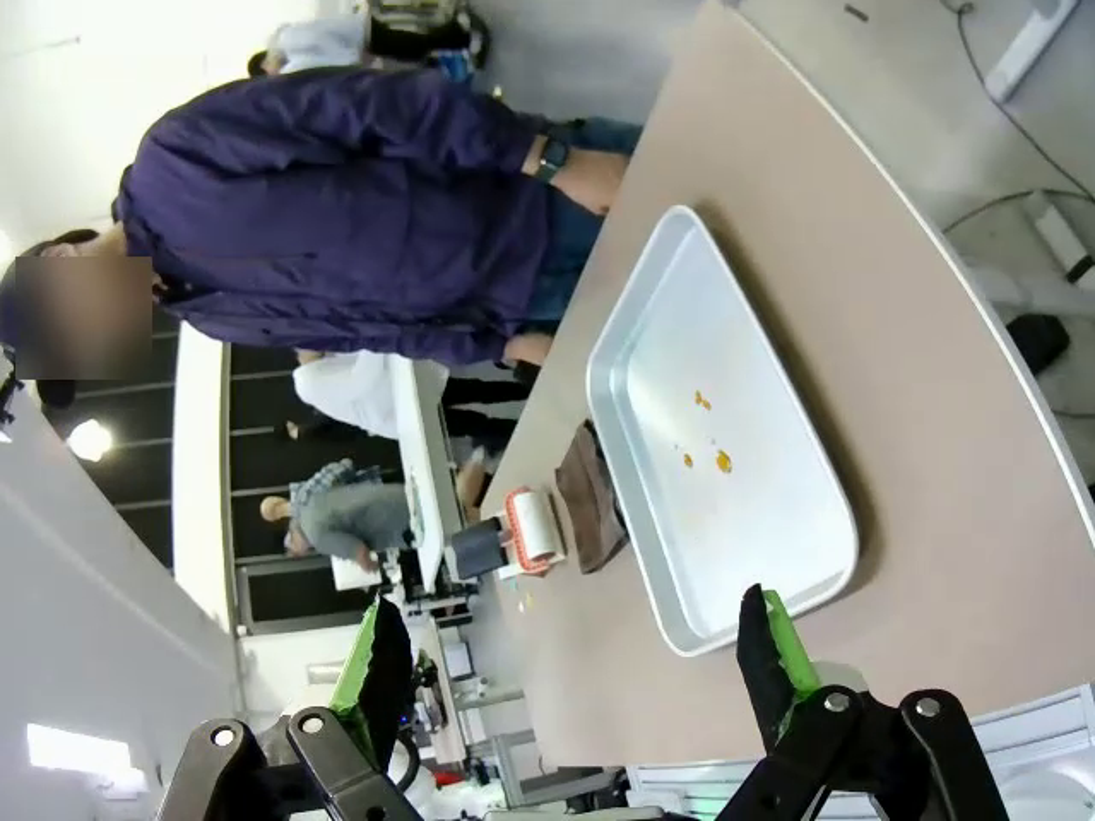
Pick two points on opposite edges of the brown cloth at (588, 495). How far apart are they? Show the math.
Physical size ≈ 16.9 cm
Endpoints: (572, 440), (607, 561)
Size in the image = √((607 - 572)² + (561 - 440)²) = 126 px
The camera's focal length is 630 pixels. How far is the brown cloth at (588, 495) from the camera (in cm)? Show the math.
Distance from the camera = focal length · physical size / size in the image = 630 · 16.9 / 126 = 84.5 cm
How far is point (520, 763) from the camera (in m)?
2.492
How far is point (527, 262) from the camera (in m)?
0.888
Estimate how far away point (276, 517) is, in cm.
398.2
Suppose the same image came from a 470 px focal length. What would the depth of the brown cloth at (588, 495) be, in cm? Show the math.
Distance from the camera = focal length · physical size / size in the image = 470 · 16.9 / 126 = 63.0 cm
